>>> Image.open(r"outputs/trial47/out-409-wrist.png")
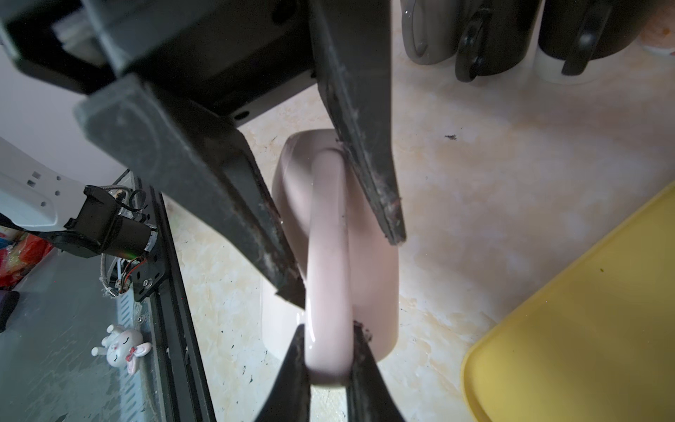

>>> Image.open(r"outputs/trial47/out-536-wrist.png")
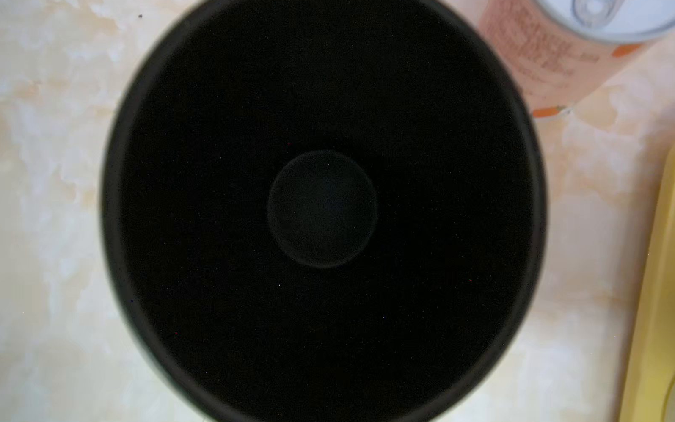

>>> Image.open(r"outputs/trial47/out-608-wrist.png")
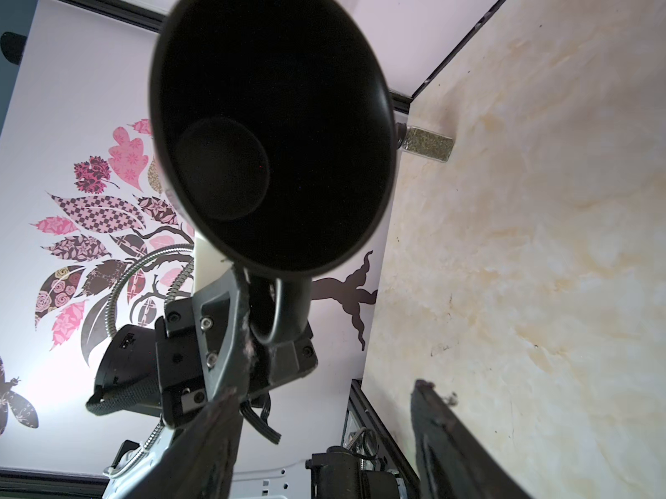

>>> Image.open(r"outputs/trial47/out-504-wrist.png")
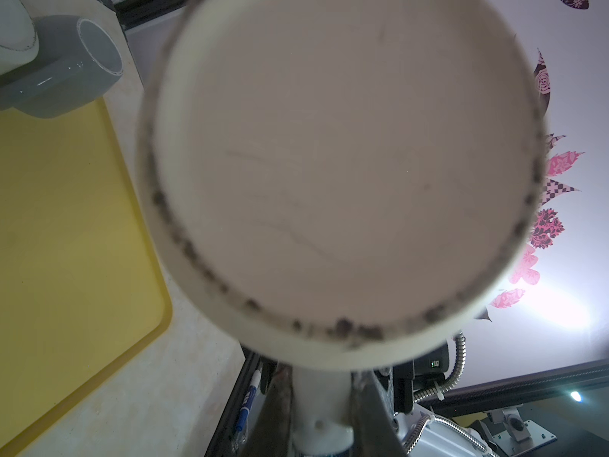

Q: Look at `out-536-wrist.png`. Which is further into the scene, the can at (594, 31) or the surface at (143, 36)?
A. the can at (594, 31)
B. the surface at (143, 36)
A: B. the surface at (143, 36)
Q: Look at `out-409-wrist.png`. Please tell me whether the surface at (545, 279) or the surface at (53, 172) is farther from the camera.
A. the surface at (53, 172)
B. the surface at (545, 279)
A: A. the surface at (53, 172)
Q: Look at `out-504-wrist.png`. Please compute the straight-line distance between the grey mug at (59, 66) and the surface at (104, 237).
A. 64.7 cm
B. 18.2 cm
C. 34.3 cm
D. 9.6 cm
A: B. 18.2 cm
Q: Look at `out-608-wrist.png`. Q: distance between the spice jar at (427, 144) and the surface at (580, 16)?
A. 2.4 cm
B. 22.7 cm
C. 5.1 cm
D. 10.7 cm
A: B. 22.7 cm
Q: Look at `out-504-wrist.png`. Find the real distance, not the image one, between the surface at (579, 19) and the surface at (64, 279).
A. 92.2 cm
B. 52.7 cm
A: A. 92.2 cm
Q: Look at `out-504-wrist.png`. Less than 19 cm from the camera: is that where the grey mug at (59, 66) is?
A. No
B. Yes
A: A. No
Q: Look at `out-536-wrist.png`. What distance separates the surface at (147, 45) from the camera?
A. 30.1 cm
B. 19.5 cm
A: B. 19.5 cm
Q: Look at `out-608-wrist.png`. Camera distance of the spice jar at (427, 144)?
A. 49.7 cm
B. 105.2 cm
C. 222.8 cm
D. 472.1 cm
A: A. 49.7 cm
